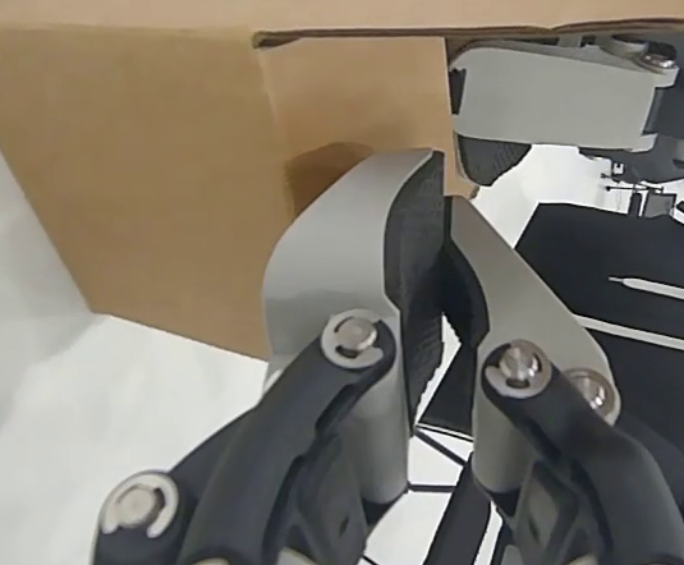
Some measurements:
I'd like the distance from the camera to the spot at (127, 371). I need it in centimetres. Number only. 19.8
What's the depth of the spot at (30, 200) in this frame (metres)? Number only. 0.158
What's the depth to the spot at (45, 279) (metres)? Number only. 0.168
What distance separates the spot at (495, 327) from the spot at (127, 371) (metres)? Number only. 0.136
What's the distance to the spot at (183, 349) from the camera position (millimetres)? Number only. 218
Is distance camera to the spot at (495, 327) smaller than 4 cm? no
